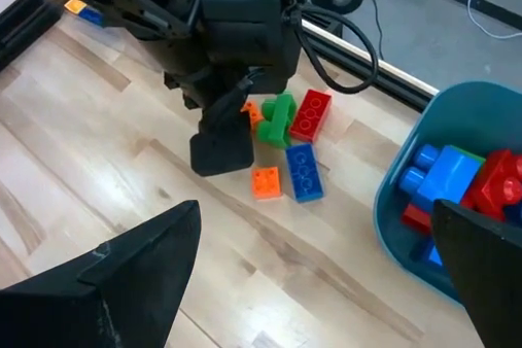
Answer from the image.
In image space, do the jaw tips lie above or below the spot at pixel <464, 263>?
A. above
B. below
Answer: A. above
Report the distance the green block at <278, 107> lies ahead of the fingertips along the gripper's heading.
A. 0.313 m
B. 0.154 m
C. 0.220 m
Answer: A. 0.313 m
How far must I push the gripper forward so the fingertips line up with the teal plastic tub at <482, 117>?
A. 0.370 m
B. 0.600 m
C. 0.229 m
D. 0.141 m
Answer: C. 0.229 m
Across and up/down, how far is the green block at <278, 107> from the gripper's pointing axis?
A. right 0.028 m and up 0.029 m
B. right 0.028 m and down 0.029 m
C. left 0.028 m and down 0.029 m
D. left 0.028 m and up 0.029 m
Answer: C. left 0.028 m and down 0.029 m
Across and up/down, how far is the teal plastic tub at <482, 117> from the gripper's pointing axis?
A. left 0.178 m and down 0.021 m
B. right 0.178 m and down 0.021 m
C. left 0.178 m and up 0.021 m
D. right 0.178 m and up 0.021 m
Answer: B. right 0.178 m and down 0.021 m
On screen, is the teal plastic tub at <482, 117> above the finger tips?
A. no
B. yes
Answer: B. yes
